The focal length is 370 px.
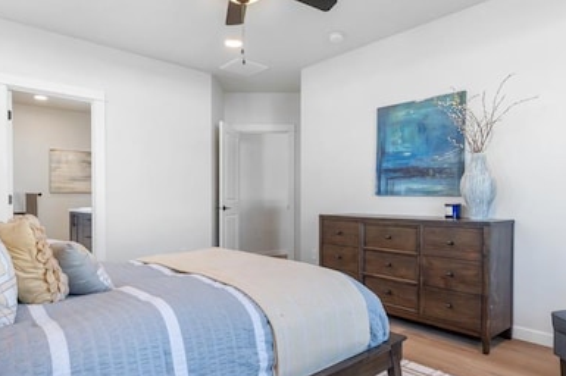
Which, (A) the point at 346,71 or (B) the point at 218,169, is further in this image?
(B) the point at 218,169

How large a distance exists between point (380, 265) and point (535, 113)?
5.24ft

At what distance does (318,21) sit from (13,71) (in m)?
2.69

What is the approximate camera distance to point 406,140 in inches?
134

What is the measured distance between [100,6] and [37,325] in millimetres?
2798

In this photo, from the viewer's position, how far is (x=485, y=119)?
2.90 metres

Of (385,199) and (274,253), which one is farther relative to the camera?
(274,253)

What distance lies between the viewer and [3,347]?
0.99 meters

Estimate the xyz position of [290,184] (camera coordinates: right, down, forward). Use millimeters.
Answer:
(134, -39, 5826)

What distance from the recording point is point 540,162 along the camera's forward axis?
2.62 metres

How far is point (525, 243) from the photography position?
8.76 feet

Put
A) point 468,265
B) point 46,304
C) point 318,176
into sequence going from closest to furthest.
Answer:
point 46,304 < point 468,265 < point 318,176

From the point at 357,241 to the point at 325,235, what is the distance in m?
0.37

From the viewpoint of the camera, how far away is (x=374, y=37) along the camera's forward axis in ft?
12.0

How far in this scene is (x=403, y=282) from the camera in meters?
2.85

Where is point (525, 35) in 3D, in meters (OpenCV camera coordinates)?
(1.79, -1.11, 2.73)

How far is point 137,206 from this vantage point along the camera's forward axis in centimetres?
409

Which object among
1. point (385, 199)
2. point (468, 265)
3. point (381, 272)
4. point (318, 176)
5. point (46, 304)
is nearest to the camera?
point (46, 304)

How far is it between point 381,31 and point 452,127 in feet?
3.76

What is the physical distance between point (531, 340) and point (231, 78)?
4.26m

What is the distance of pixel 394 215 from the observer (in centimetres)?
344

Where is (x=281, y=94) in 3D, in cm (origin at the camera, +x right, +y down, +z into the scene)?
(0, -137, 566)

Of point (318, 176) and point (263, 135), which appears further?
point (263, 135)
